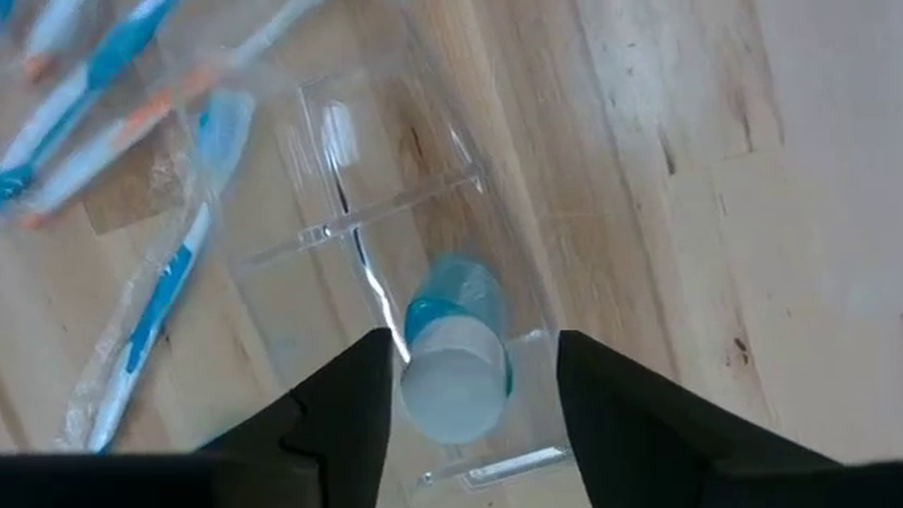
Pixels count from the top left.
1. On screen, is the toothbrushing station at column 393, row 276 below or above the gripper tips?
above
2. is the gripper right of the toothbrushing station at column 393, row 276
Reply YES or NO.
YES
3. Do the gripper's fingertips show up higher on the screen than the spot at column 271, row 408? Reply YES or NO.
YES
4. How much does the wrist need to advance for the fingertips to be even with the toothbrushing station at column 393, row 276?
9.2cm
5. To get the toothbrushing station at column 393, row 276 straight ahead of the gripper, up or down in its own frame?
down
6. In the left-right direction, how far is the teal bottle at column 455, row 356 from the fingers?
left by 0.5cm
